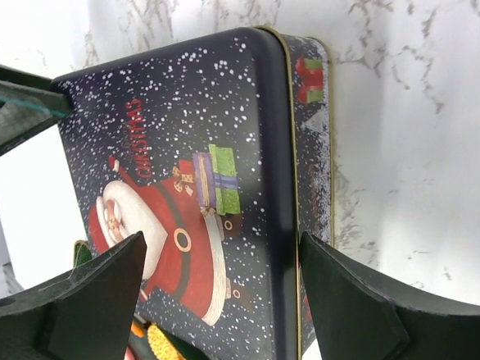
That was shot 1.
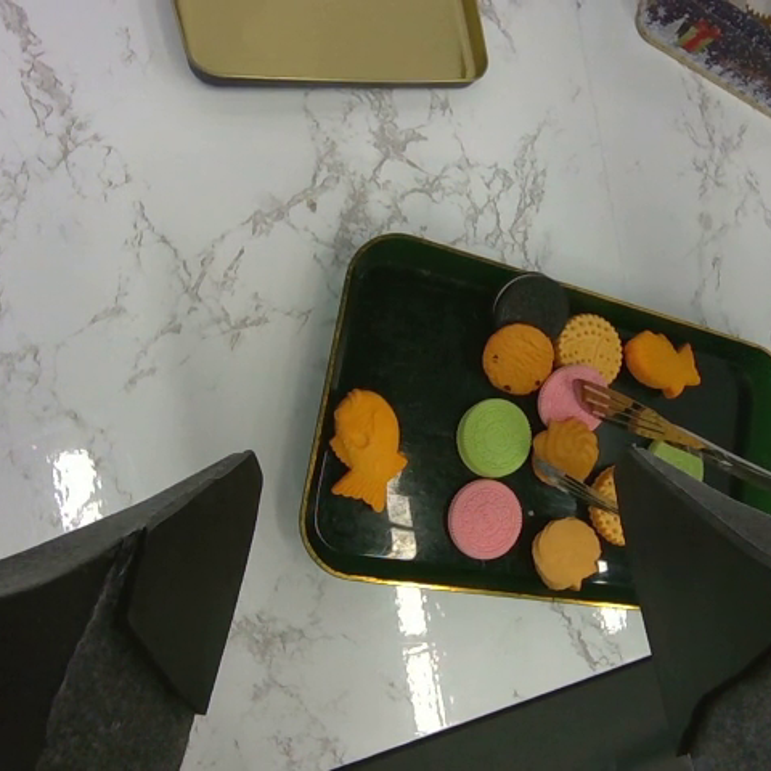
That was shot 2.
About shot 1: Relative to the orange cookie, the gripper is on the right.
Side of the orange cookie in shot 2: right.
